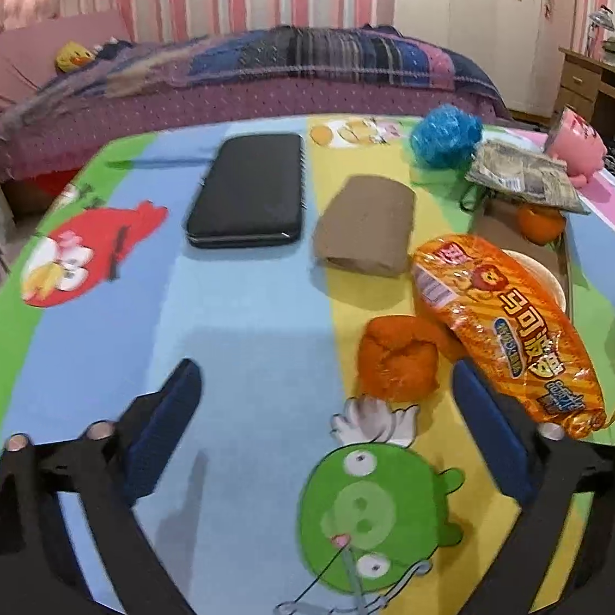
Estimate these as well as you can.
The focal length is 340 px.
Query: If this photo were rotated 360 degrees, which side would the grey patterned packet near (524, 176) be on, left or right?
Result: right
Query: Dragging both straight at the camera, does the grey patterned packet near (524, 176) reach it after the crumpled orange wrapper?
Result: yes
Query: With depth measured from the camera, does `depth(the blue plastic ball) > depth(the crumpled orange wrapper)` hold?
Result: yes
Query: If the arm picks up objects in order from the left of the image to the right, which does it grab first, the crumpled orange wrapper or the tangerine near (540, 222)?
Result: the crumpled orange wrapper
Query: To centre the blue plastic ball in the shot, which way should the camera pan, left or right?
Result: right
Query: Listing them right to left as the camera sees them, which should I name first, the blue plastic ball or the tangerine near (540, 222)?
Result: the tangerine
